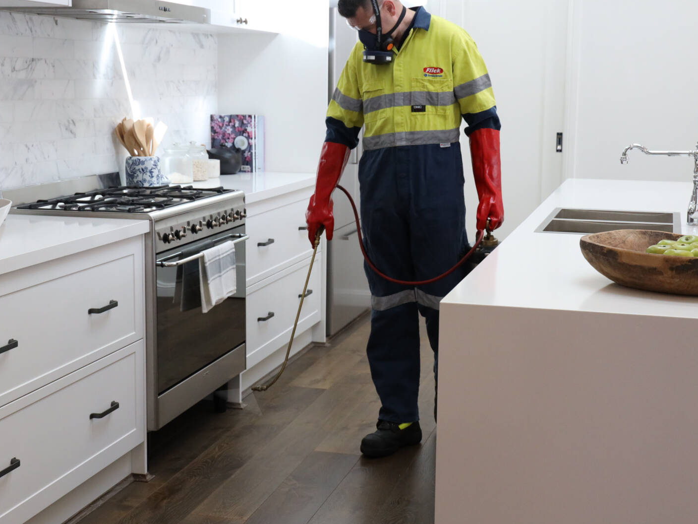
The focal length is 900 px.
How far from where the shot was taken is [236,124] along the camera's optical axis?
4.33m

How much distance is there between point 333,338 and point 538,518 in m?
2.95

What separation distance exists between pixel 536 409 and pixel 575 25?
374 centimetres

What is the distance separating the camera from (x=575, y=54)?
16.1 feet

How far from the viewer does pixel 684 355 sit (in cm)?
152

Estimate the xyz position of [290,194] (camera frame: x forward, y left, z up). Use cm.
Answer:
(394, 26, 30)

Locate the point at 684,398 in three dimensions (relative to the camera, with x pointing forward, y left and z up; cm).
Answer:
(153, -57, -23)

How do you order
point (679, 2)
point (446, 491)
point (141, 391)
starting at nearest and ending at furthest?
point (446, 491) → point (141, 391) → point (679, 2)

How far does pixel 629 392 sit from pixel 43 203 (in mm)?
2146

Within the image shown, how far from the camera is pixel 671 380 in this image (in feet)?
5.03

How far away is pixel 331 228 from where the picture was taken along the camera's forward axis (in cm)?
302

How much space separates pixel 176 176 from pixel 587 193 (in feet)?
5.58

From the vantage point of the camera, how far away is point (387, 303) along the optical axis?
9.95 ft

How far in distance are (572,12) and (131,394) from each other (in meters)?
3.38

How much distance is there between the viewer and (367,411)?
3.47 meters

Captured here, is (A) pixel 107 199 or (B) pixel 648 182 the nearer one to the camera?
(A) pixel 107 199

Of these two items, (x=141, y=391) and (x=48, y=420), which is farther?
(x=141, y=391)

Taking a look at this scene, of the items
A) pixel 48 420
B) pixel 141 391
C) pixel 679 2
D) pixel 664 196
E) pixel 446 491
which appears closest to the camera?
pixel 446 491

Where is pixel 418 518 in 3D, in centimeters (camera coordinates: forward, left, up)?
(259, -20, -73)

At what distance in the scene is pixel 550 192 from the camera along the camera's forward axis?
5.30 metres

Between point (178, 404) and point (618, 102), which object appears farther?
point (618, 102)

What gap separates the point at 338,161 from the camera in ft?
9.95

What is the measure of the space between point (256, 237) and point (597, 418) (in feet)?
7.20
